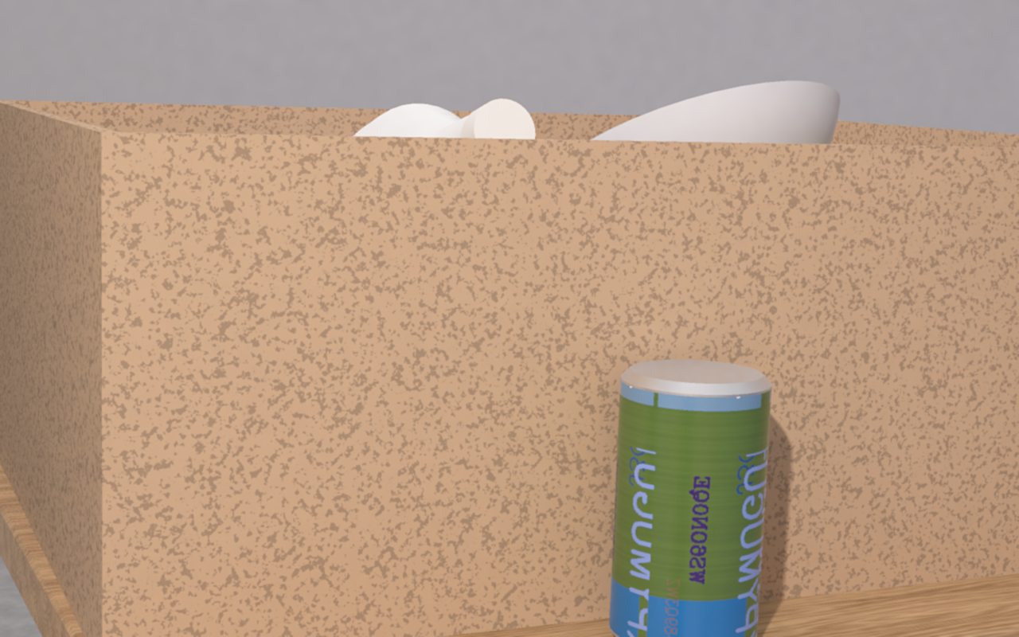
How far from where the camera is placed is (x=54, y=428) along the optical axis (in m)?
0.79

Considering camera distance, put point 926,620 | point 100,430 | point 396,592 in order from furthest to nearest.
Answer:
point 926,620 → point 396,592 → point 100,430

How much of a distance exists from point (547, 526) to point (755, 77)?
2727mm

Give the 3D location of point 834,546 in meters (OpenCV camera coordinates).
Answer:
(0.159, 0.112, 0.813)

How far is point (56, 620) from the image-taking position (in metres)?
0.76

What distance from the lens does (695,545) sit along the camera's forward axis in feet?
2.31

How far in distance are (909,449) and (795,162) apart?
0.16 metres

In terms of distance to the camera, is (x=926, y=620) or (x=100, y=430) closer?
(x=100, y=430)

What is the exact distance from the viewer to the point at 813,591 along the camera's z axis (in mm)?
812

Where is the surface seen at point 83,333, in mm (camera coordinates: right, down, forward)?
(-179, 6, 698)

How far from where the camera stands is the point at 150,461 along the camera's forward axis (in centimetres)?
67.2

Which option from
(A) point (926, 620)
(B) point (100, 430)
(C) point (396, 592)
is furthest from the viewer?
(A) point (926, 620)

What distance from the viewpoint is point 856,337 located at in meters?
0.80

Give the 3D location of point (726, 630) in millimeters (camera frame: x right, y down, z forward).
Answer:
(93, 134, 713)

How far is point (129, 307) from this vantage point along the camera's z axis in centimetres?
65.9

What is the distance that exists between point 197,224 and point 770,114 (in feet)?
1.04

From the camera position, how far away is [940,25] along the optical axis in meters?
3.28

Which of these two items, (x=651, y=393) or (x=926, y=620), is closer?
(x=651, y=393)

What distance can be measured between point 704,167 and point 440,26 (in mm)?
2803

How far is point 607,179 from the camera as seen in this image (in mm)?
734

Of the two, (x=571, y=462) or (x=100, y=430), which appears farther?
(x=571, y=462)

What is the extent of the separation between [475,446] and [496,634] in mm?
86

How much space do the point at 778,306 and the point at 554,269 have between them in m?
0.12
